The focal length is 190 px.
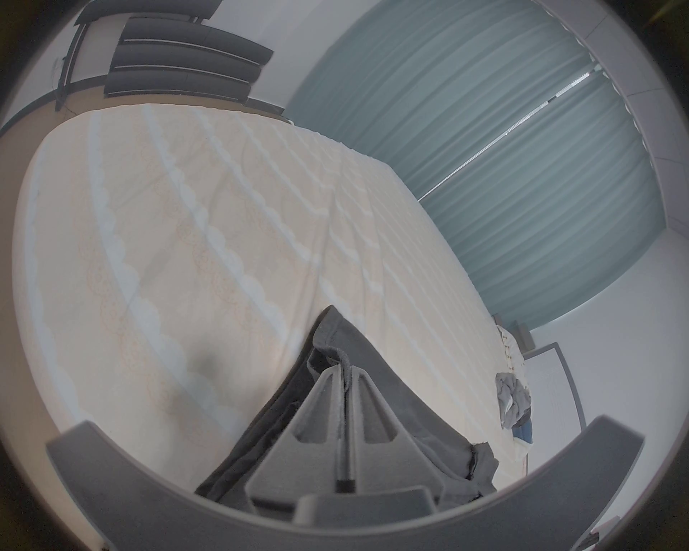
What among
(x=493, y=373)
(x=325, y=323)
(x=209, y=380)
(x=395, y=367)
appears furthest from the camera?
(x=493, y=373)

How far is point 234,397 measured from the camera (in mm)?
96

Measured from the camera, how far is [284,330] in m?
0.14

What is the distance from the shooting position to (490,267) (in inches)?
54.48

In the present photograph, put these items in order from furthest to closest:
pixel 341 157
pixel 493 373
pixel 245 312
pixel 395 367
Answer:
pixel 493 373 > pixel 341 157 > pixel 395 367 > pixel 245 312

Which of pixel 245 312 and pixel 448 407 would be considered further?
pixel 448 407

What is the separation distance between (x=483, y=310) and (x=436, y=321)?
38.32 inches

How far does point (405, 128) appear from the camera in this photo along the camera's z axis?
123.7 cm

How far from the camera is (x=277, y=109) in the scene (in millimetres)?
1658

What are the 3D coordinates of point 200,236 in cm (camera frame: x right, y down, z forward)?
(-11.8, -3.2, 12.9)

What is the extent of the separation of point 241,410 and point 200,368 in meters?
0.04

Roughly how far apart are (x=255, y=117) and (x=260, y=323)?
15.79 inches

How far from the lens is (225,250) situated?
0.461ft

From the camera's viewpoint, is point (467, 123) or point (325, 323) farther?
point (467, 123)

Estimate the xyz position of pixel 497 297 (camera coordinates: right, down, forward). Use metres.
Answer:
(1.475, 0.219, 1.464)

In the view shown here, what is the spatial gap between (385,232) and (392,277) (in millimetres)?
127

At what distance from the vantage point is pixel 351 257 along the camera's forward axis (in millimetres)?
259

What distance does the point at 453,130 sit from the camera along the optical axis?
1086 mm

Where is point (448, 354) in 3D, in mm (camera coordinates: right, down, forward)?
(218, 166, 337)

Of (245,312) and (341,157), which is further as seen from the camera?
(341,157)

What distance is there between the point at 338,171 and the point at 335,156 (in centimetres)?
10.0

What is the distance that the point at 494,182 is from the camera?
3.641 ft

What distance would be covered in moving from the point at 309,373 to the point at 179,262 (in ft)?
0.42
